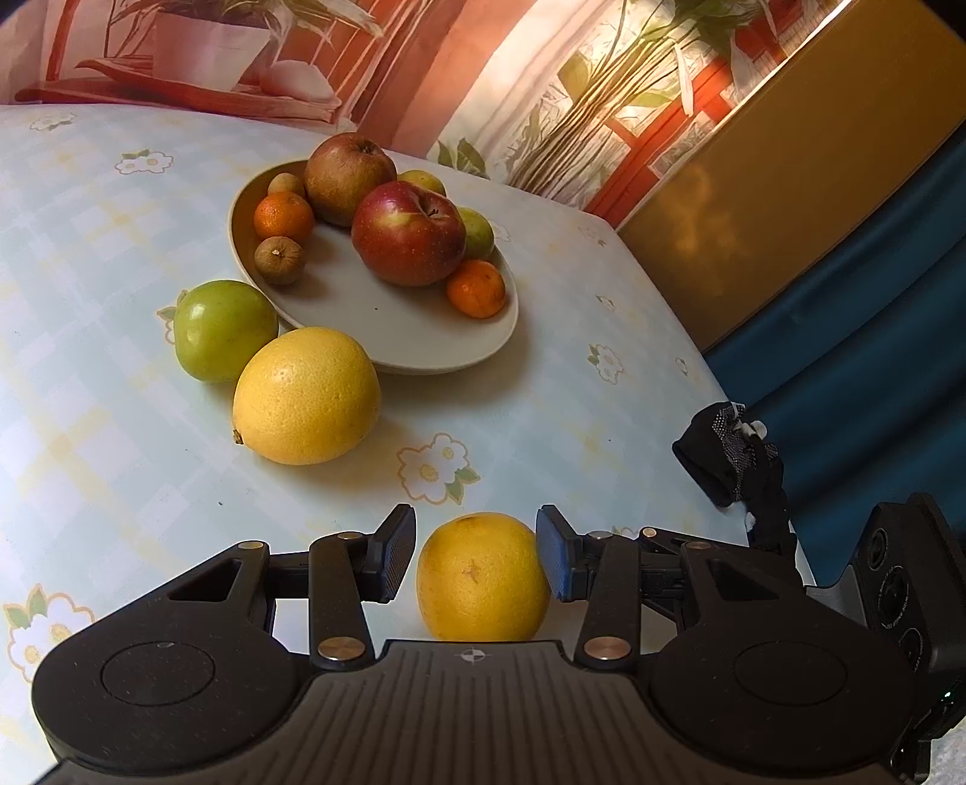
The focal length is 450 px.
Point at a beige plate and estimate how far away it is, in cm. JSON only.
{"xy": [410, 331], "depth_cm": 26.6}
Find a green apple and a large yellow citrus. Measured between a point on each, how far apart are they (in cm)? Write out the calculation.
Green apple: pixel (223, 320), depth ~ 16.2 cm
Large yellow citrus: pixel (307, 396), depth ~ 15.7 cm
Offset across the image ~ 5.2 cm
Depth offset = 16.2 - 15.7 = 0.5 cm
Straight-line distance = sqrt(offset across the image**2 + depth offset**2) = sqrt(5.2**2 + 0.5**2) = 5.2 cm
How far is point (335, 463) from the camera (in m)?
0.202
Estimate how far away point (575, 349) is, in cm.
36.0
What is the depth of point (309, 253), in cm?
25.6
